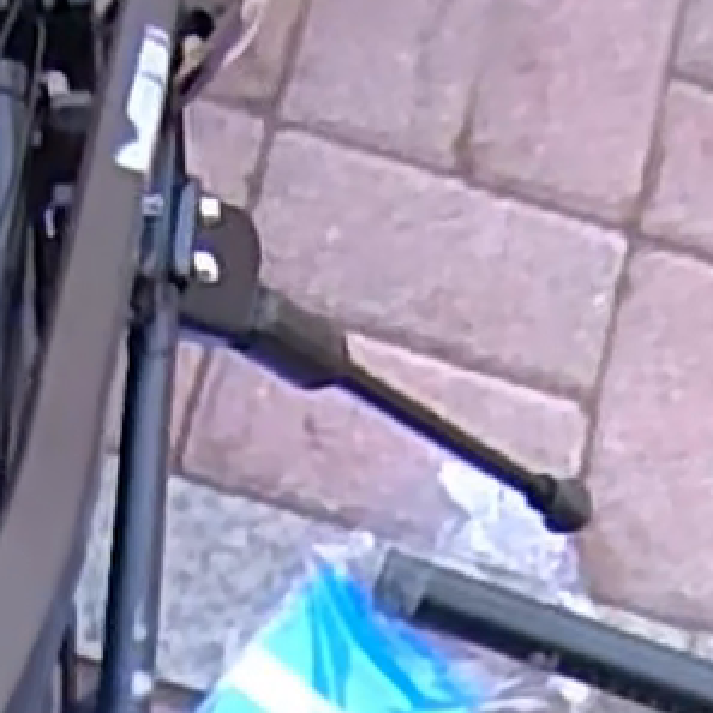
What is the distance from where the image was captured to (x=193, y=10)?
1.920 ft

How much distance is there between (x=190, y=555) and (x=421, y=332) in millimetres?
165

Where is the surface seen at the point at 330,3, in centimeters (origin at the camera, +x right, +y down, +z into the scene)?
(-1.5, -19.0, 100.3)

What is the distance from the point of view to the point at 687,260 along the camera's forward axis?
3.248 ft

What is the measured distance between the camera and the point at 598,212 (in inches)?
38.95

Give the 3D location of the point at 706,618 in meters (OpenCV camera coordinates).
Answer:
(0.174, 0.131, 0.938)

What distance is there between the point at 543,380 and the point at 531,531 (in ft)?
0.289

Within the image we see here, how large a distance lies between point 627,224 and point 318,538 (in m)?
0.240

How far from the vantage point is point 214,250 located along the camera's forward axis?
606 mm

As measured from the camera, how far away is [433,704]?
903 millimetres

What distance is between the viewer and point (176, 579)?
0.903 meters

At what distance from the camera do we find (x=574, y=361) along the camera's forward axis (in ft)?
3.164

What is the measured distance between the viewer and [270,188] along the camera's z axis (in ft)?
3.139

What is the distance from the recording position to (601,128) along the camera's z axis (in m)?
0.997

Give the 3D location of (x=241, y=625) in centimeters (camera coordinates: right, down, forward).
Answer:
(-5.6, 13.2, 90.0)

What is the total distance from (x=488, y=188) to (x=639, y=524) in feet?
0.627
